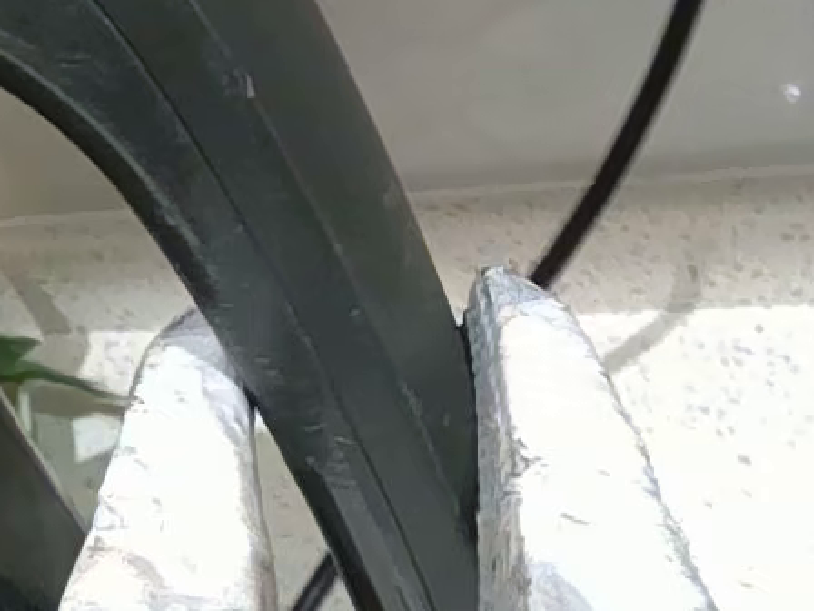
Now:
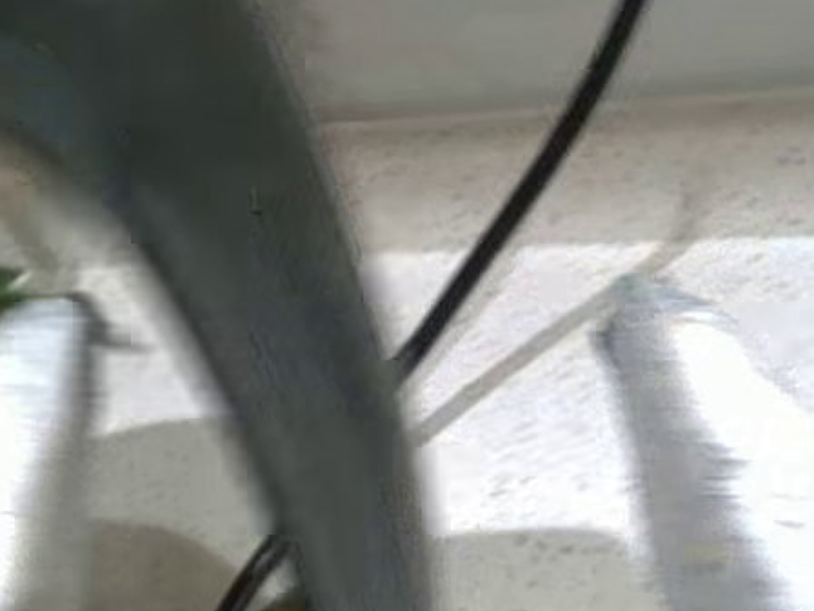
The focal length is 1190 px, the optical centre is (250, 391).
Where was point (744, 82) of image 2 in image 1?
[750, 158]
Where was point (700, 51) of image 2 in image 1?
[708, 129]
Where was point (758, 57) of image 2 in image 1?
[765, 134]
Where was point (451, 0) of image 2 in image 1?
[467, 80]
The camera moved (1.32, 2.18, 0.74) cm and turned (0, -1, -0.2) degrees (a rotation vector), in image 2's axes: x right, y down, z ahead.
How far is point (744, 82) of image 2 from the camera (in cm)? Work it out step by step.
Same point in image 1: (750, 158)
Lens distortion: small
Without the rotation = (750, 158) rotated by (0, 1, 0.2) degrees = (775, 158)
Disparity in y = 158 - 82 = 76 px
Pixels from centre = 158 - 391 = -233 px
Depth = (focal length * move down - pixels from centre * move ahead) / disparity = (1190 * 2.18 - (-233) * 0.74) / 76 = (2594.2 - (-172.42)) / 76 = 2766.62 / 76 = 36.4 cm
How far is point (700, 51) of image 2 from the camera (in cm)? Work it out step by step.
Same point in image 1: (708, 129)
Lens distortion: small
Without the rotation = (708, 129) rotated by (0, 1, 0.2) degrees = (733, 129)
Disparity in y = 129 - 51 = 78 px
Pixels from centre = 129 - 391 = -262 px
Depth = (focal length * move down - pixels from centre * move ahead) / disparity = (1190 * 2.18 - (-262) * 0.74) / 78 = (2594.2 - (-193.88)) / 78 = 2788.08 / 78 = 35.7 cm
